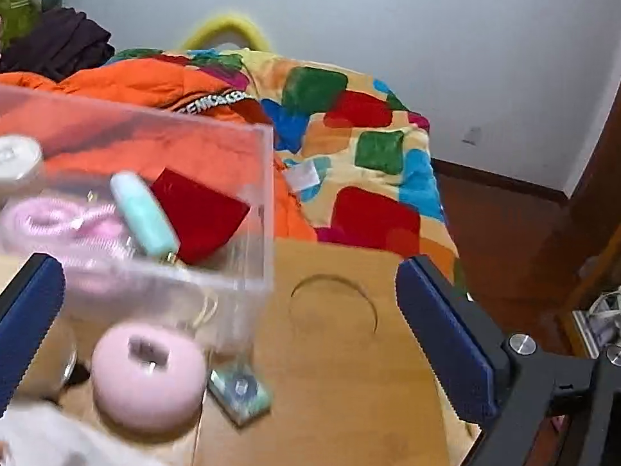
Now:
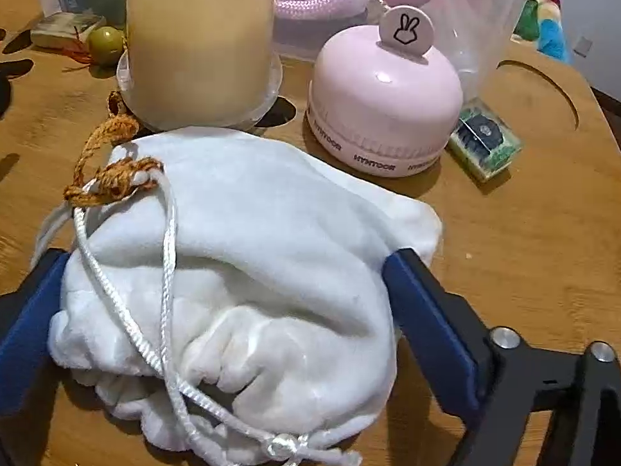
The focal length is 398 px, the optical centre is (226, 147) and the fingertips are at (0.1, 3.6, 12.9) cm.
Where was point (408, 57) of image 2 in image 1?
[150, 368]
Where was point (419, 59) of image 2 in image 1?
[159, 368]
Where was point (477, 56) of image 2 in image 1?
[245, 319]
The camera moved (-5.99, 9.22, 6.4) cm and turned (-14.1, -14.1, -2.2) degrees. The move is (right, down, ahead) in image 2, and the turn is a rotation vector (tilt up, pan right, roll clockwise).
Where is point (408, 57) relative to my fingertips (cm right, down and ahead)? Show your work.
Same point in image 1: (150, 368)
Lens distortion: too large to triangulate
Depth ≈ 12.9 cm
Right of the camera ≈ 6.5 cm
Down from the camera ≈ -3.2 cm
Offset = (right, down, depth) - fingertips = (6.5, -3.2, 12.9) - (0.1, 3.6, 12.9) = (6.4, -6.8, 0.0) cm
Between the fingers? no
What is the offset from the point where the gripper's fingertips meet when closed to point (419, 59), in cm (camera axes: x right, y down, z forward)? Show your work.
Same point in image 1: (159, 368)
Lens distortion: too large to triangulate
Depth ≈ 12.9 cm
Right of the camera ≈ 6.9 cm
Down from the camera ≈ -3.2 cm
Offset = (right, down, depth) - fingertips = (6.9, -3.2, 12.9) - (0.1, 3.6, 12.9) = (6.8, -6.8, 0.0) cm
Between the fingers? no
